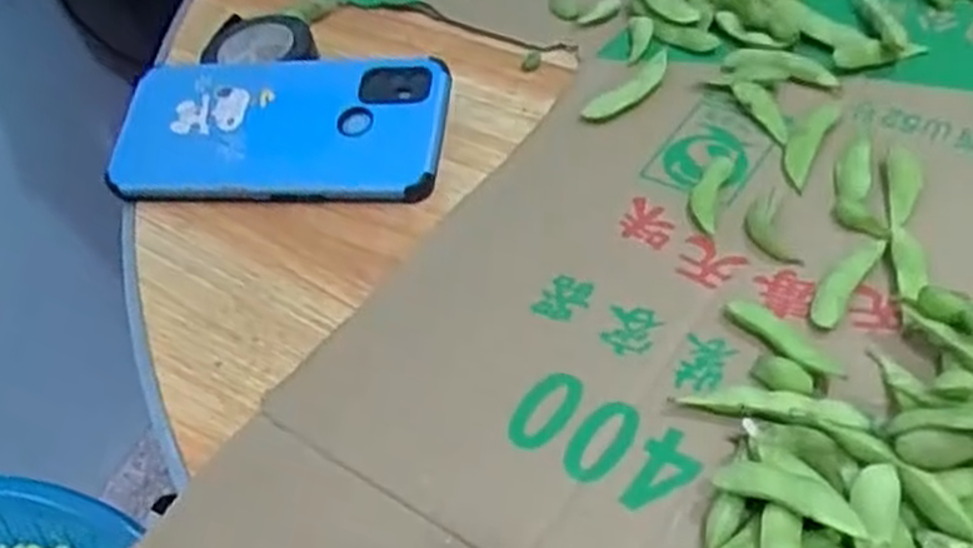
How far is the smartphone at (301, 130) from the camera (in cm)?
46.3
